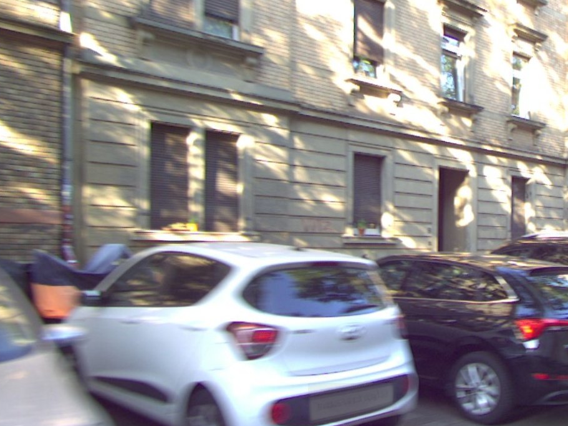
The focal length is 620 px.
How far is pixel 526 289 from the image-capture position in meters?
5.12

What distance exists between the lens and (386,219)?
14202 mm

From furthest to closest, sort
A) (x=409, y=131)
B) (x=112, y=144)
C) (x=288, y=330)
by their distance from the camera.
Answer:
(x=409, y=131) → (x=112, y=144) → (x=288, y=330)

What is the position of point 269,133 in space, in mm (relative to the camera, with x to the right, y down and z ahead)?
(-247, -1466, 12279)

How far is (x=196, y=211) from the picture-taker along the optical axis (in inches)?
450

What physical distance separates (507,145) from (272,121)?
24.7 feet

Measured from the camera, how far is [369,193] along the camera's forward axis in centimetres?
1410

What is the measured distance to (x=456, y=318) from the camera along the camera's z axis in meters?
5.51

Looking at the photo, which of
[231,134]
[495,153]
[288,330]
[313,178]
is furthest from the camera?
[495,153]

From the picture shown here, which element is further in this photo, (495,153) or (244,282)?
(495,153)

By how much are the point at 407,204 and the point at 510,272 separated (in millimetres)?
9398

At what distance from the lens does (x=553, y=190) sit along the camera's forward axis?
18.0 m

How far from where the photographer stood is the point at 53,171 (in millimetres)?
10142

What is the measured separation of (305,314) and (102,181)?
728cm

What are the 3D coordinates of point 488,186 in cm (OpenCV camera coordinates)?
(553, -73, 1625)

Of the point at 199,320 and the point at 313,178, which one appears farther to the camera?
the point at 313,178

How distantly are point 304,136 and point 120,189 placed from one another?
13.0 ft

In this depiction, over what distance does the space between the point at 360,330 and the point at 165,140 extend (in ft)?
25.9

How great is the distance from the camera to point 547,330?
487 centimetres

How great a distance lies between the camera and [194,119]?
11.5 metres

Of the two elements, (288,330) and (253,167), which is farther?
(253,167)

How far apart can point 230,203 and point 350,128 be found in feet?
10.9

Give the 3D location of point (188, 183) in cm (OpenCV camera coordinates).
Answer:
(-165, -49, 1150)
